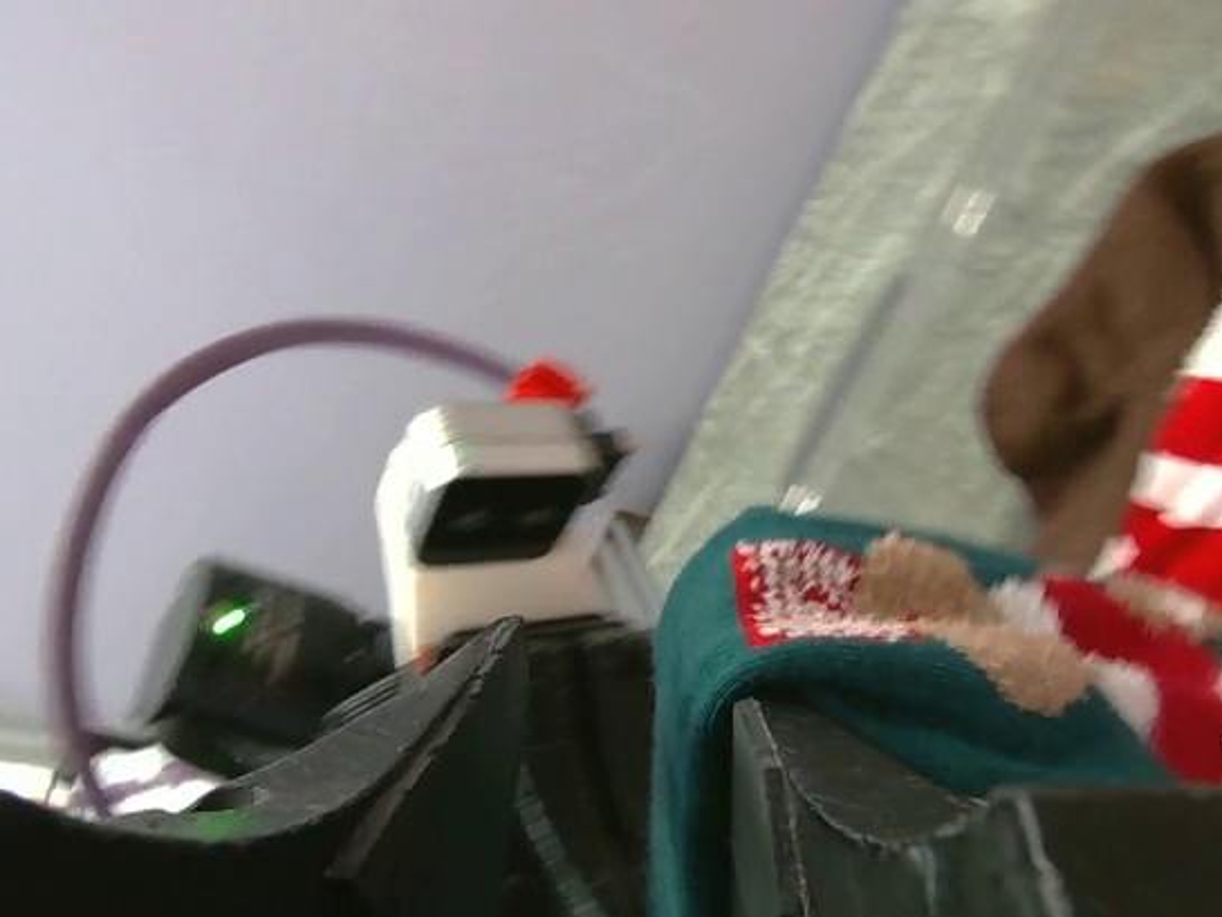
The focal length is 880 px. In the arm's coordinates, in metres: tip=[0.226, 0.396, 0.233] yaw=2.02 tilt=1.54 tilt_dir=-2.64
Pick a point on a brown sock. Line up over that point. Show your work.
Brown sock: pixel (1088, 393)
Where the gripper would land: right of the image
Error right in the image ≈ 0.001 m
Error up in the image ≈ 0.146 m
Image right, in the arm's axes = (cos(yaw), sin(yaw)) = (cos(2.02), sin(2.02)) = (-0.434, 0.901)
Image up, in the arm's axes = (-sin(yaw), cos(yaw)) = (-0.901, -0.434)
Move = error right × image right + error up × image up = 0.001 × (-0.434, 0.901) + 0.146 × (-0.901, -0.434) = (-0.132, -0.062) m
Goal = tip + move = (0.226, 0.396) + (-0.132, -0.062) = (0.094, 0.334) m
Length of the move = √((-0.132)² + (-0.062)²) = 0.146 m
Lined up before moving (within 0.02 m)? 0.146 ≥ 0.02, so no
